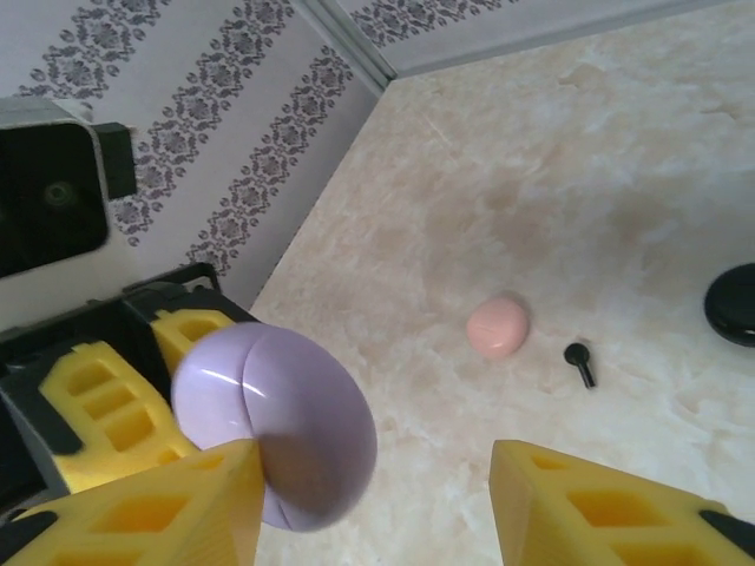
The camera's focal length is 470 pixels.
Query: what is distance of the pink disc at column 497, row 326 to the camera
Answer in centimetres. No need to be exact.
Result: 36
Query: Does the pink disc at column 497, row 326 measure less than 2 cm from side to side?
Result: nope
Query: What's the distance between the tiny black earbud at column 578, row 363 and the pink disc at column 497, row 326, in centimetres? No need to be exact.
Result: 7
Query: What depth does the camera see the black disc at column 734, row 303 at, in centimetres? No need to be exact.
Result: 25
